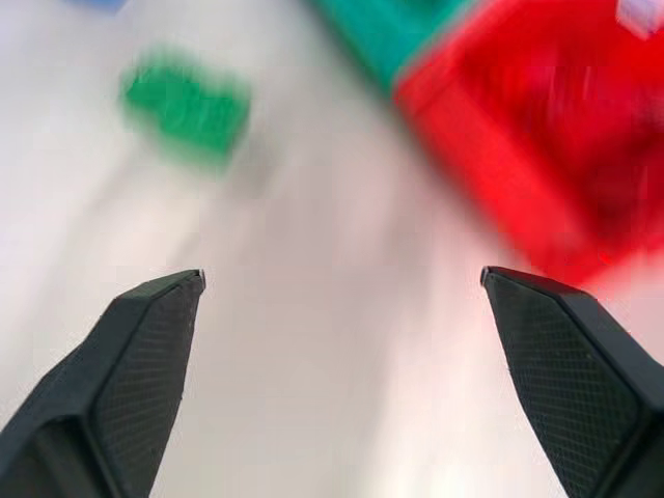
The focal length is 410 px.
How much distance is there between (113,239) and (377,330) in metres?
0.113

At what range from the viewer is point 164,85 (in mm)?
183

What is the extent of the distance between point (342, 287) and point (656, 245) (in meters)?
0.107

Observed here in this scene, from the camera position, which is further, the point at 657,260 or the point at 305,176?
the point at 305,176

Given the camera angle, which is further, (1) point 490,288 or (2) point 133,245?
(2) point 133,245

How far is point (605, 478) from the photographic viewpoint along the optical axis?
6.2 cm

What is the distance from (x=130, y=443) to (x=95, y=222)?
12.9cm

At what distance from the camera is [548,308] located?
0.074 m

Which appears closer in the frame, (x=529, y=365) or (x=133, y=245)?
(x=529, y=365)

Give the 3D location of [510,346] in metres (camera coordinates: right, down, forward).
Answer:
(0.041, 0.022, 0.090)

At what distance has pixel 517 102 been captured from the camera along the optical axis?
17.6cm

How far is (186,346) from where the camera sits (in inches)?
3.57

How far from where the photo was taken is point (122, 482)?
0.204 feet

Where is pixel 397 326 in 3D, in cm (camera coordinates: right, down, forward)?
(2.9, 3.2, 16.5)

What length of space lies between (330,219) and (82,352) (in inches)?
5.27

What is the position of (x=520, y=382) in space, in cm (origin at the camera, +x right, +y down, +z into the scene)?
(4.1, 2.8, 8.5)

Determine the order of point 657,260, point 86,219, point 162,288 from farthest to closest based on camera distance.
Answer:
point 86,219 > point 657,260 > point 162,288

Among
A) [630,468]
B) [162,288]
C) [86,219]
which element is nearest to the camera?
[630,468]

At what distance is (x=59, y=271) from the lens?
0.508ft

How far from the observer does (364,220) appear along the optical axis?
0.622ft

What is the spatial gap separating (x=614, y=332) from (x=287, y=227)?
5.25 inches

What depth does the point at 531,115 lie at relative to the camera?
17.6 cm

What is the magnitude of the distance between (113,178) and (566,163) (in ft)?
0.635
